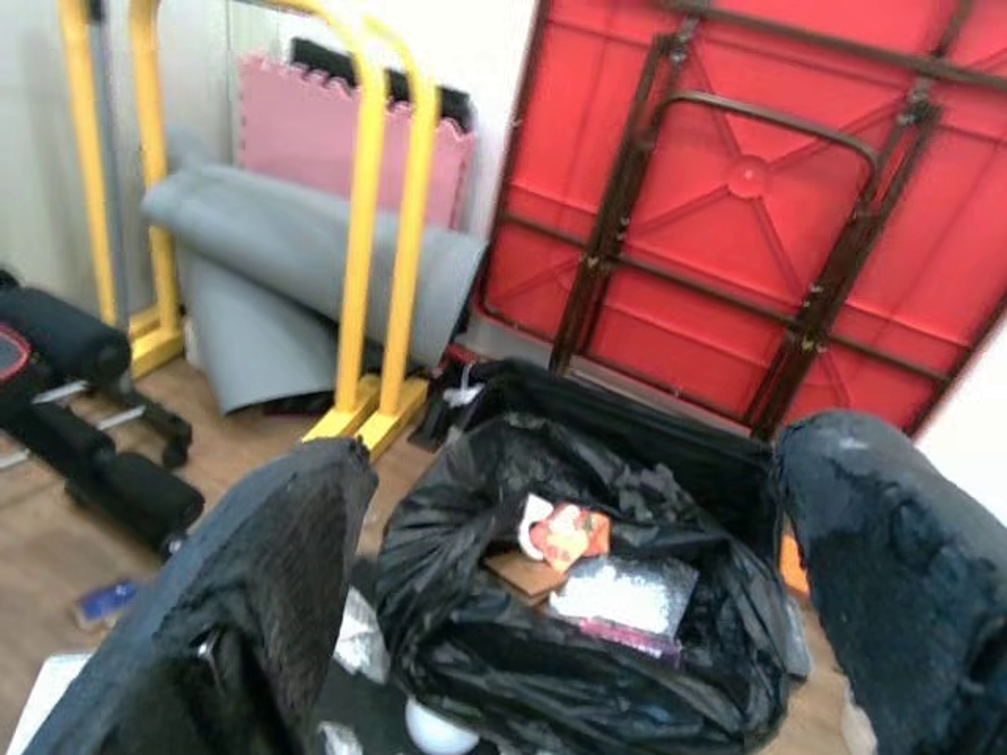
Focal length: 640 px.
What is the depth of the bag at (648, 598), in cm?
78.8
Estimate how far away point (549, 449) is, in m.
1.014
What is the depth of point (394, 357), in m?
1.204
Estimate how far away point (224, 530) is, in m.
0.069
